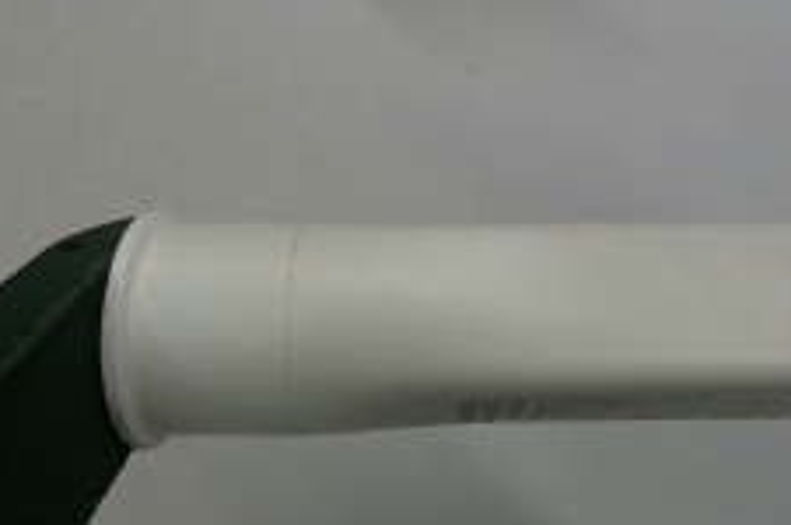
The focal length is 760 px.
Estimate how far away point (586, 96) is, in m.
0.237
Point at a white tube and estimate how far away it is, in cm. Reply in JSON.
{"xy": [288, 327], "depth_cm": 6.9}
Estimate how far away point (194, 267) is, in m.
0.072
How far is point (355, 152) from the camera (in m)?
0.207
